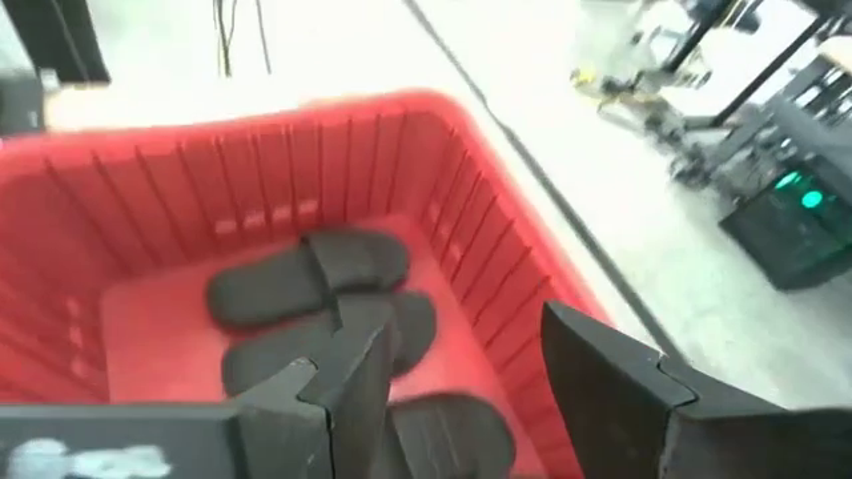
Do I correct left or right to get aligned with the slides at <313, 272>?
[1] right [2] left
[2] left
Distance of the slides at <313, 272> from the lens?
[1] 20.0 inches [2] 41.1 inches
[1] 20.0 inches
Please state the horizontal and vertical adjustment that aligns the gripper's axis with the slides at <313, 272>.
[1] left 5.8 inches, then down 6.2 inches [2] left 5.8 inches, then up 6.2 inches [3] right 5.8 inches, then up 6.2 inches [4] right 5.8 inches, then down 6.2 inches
[1] left 5.8 inches, then down 6.2 inches
